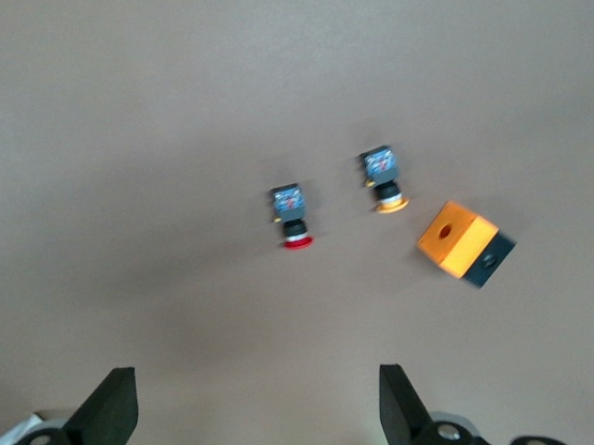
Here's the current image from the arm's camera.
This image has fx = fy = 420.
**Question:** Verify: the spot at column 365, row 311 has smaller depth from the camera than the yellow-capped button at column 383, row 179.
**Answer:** No.

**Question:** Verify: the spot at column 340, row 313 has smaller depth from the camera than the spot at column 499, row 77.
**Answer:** No.

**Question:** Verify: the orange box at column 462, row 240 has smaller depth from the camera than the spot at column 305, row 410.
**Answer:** Yes.

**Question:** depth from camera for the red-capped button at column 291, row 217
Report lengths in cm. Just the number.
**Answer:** 50.3

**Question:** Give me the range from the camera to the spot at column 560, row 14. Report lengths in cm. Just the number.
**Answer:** 49.4

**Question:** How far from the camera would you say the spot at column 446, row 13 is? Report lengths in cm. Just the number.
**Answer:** 47.9

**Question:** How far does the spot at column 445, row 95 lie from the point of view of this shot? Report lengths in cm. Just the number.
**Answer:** 50.8

